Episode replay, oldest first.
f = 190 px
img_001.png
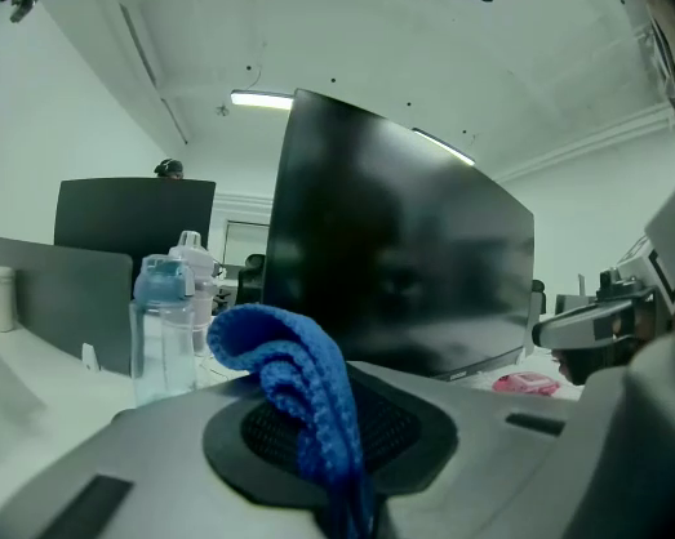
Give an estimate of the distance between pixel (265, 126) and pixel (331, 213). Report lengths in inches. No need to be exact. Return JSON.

{"value_in": 135}

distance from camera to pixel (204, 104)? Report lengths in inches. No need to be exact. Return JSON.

{"value_in": 77}

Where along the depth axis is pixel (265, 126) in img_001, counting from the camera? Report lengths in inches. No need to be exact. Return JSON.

{"value_in": 101}

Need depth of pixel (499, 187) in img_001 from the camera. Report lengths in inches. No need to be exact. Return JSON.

{"value_in": 13}

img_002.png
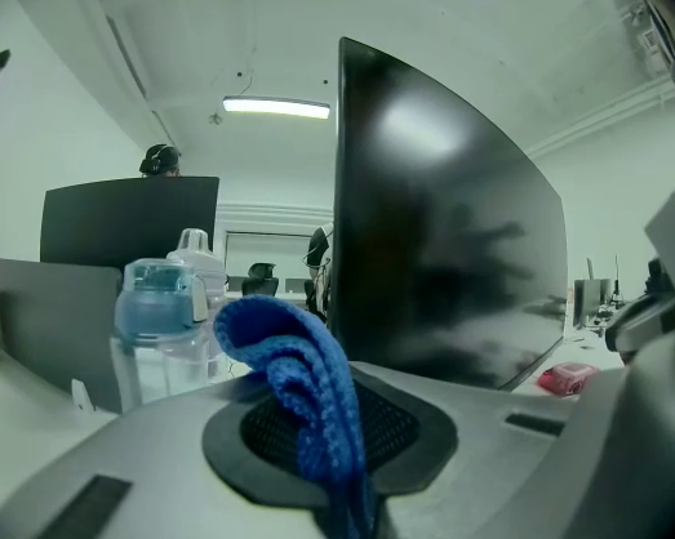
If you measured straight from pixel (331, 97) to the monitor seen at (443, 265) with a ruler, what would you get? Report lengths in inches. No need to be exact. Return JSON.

{"value_in": 118}

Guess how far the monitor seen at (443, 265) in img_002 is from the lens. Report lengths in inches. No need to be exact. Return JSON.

{"value_in": 6}

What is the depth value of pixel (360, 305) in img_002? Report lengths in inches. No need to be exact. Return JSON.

{"value_in": 5}

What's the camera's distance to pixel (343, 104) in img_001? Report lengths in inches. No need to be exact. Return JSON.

{"value_in": 8}

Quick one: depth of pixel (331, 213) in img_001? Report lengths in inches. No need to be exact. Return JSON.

{"value_in": 8}

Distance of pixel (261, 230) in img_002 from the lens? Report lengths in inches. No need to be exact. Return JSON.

{"value_in": 125}

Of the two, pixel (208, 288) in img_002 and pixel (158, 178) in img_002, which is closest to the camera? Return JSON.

{"value": "pixel (208, 288) in img_002"}

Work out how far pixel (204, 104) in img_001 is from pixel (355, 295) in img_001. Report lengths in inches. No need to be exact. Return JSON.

{"value_in": 141}

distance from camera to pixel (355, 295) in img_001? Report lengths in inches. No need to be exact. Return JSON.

{"value_in": 9}

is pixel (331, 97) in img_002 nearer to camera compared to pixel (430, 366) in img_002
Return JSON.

{"value": false}

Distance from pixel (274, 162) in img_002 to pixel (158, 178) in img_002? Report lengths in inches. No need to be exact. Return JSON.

{"value_in": 126}

